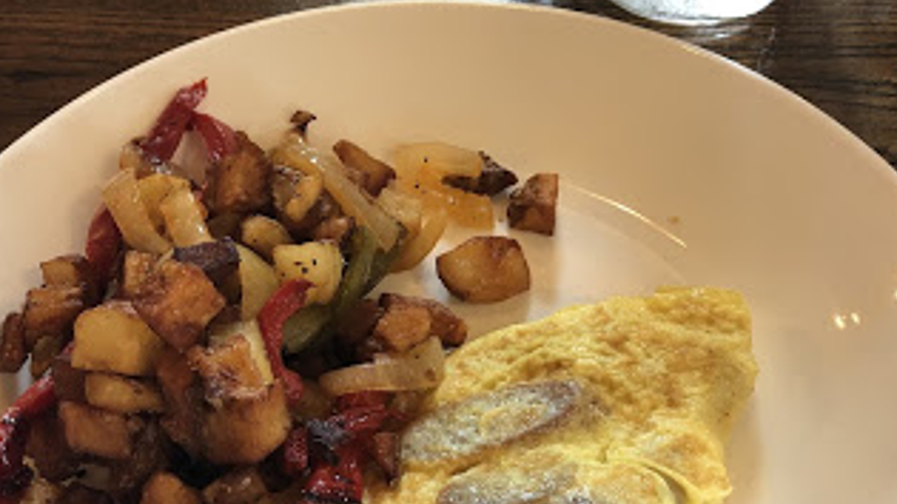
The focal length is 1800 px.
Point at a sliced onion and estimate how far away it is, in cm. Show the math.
Position in the image: (391, 371)
Edge pixels: (323, 385), (445, 360)
Size in pixels = √((445 - 323)² + (385 - 360)²) = 125 px
Actual size ≈ 3.1 cm
Distance = focal length × actual size / size in pixels = 1800 × 3.1 / 125 = 44.6 cm
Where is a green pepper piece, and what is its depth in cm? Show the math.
Position in the image: (343, 297)
Edge pixels: (289, 351), (397, 243)
Size in pixels = √((397 - 289)² + (351 - 243)²) = 153 px
Actual size ≈ 3.9 cm
Distance = focal length × actual size / size in pixels = 1800 × 3.9 / 153 = 45.9 cm
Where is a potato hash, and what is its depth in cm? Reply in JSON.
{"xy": [214, 422], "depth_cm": 41.5}
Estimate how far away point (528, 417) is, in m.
0.45
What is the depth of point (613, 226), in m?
0.50
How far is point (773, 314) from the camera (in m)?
0.48
